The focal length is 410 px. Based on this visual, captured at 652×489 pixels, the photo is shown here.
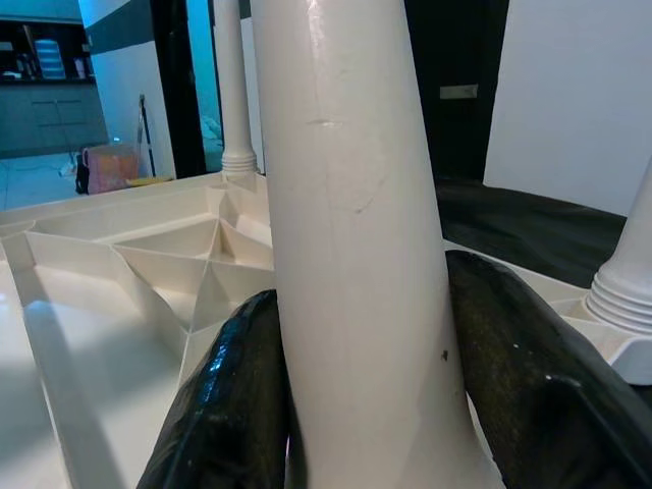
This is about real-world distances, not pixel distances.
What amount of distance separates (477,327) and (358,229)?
2.7 centimetres

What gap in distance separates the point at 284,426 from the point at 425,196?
0.050 metres

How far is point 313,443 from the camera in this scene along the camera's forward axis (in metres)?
0.075

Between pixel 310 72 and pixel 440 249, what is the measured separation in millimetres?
41

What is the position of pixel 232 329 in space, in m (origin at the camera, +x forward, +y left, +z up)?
(0.075, 0.017, -0.016)

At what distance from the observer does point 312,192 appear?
2.87 inches

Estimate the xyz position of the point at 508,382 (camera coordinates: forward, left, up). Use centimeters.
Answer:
(6.3, -2.8, -2.2)

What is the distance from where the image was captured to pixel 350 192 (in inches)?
2.83

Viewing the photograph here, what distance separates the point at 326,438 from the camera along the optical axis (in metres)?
0.073

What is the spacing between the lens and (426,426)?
0.241ft

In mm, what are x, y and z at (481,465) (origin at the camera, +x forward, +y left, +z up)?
(80, -30, -44)

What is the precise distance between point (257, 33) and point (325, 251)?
4.5 centimetres

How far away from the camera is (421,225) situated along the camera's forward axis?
76 mm

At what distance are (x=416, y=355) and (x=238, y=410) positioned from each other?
32 millimetres

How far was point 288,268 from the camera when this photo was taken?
77 millimetres

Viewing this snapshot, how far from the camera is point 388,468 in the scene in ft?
0.236

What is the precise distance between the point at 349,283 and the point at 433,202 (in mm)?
25

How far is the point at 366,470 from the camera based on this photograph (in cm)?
7.2
